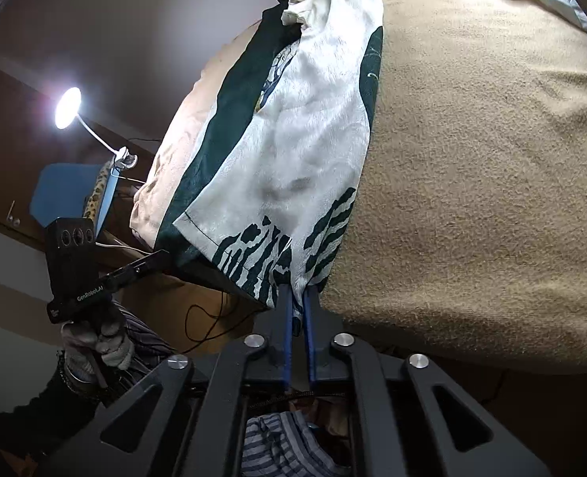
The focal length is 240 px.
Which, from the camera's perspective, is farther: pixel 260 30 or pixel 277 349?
pixel 260 30

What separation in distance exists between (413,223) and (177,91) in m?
1.224

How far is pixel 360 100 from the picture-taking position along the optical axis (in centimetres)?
14.0

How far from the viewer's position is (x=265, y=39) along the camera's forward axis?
0.311m

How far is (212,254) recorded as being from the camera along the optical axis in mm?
149

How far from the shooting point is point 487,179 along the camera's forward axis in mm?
89

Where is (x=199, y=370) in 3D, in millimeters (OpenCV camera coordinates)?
(-29, 41, 64)

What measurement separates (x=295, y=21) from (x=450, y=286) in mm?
344

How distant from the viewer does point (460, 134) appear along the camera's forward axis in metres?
0.100

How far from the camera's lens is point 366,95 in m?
0.140

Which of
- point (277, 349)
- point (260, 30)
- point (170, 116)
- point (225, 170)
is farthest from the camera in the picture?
point (170, 116)

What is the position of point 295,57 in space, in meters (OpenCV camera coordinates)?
(0.001, -0.190, 0.209)

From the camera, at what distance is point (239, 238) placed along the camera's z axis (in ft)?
0.491

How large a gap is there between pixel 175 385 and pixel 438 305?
0.105 meters

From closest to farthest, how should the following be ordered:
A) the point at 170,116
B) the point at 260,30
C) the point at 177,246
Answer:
the point at 177,246
the point at 260,30
the point at 170,116

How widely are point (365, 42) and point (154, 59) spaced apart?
3.334 feet

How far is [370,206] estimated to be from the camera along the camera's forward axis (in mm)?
127

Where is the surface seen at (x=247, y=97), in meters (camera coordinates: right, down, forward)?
(-0.054, -0.165, 0.251)

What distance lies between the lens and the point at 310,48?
197 millimetres

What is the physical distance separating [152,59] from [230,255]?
1.086 m

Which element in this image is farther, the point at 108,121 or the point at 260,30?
the point at 108,121

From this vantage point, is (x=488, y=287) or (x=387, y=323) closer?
(x=488, y=287)

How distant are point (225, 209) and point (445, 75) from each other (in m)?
0.173
